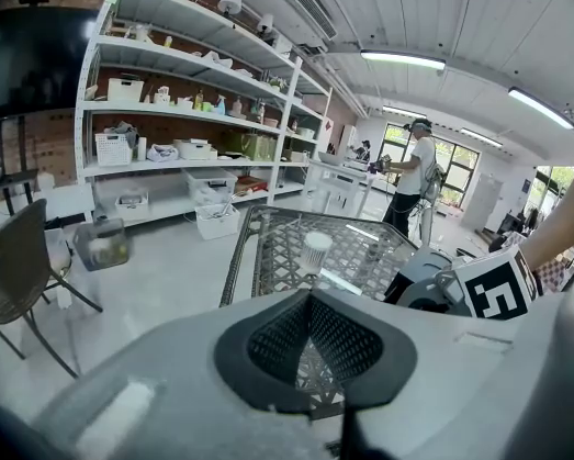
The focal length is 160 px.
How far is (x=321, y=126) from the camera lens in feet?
8.02

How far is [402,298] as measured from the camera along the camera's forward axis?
0.21m

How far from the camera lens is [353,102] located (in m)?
3.55

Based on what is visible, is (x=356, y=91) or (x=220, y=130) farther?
(x=356, y=91)

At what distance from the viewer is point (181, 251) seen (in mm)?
1221

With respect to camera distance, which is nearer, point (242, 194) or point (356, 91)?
point (242, 194)

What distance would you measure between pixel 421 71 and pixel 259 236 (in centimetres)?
377.4

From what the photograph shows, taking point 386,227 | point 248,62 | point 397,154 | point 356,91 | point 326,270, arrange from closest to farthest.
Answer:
point 326,270 < point 386,227 < point 248,62 < point 356,91 < point 397,154

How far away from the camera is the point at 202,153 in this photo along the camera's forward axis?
1.31m

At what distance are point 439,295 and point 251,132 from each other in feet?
7.69

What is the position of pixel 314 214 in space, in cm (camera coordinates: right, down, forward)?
(10.6, -5.9, 63.5)

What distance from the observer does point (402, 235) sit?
597mm

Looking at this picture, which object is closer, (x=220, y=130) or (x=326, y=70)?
(x=220, y=130)

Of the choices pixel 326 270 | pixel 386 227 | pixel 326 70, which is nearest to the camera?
pixel 326 270

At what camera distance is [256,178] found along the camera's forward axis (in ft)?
7.78

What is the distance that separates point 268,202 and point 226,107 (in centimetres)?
137.1

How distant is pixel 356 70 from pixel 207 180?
3.74 meters

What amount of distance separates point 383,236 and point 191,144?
4.950ft

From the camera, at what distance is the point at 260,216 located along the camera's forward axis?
538 millimetres

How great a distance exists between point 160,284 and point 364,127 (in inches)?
243.02

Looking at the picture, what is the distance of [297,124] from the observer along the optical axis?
2655 millimetres

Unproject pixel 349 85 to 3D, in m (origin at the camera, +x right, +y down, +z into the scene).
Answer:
(1.562, -3.741, 3.155)

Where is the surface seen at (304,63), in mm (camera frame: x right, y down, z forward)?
(243, -2980, 2107)
